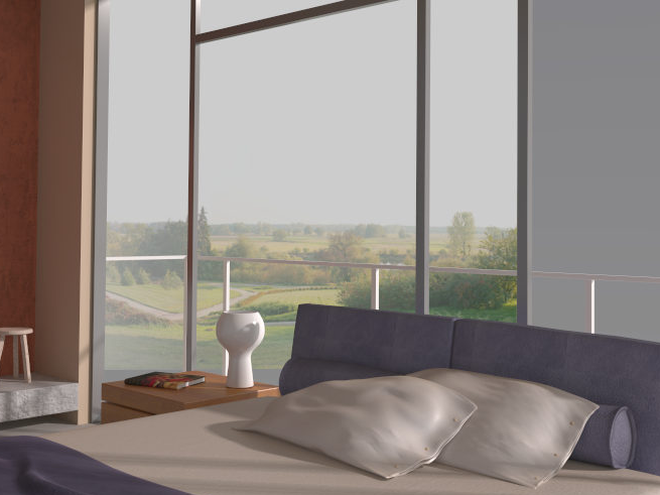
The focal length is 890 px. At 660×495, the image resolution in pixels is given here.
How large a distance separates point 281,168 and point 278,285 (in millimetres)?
3000

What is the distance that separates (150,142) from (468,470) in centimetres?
2058

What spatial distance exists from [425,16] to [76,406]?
3449 millimetres

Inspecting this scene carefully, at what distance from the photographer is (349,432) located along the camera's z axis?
9.32 feet

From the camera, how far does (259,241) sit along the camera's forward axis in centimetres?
2285

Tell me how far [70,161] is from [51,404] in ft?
5.19

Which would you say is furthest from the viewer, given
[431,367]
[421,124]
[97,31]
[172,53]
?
[172,53]

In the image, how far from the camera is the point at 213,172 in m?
22.6

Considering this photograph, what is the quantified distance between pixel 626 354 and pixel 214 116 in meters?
20.4

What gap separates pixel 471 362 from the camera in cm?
333

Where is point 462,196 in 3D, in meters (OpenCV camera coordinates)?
(3.46, -1.35, 23.51)

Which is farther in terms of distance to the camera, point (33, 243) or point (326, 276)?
point (326, 276)

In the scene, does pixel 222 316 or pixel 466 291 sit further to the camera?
pixel 466 291

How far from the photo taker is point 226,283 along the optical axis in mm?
6138

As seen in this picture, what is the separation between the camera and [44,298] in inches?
241

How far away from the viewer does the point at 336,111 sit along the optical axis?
23012mm

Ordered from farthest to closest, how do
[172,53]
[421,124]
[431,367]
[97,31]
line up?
[172,53]
[97,31]
[421,124]
[431,367]

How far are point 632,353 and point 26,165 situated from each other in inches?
178

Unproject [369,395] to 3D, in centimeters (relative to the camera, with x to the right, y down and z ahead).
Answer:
(13, 49, 298)

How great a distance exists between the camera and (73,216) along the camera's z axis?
5857mm

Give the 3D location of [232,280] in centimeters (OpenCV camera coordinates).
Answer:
(-249, 84, 2279)

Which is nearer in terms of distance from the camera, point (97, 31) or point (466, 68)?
point (97, 31)

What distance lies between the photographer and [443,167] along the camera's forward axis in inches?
922
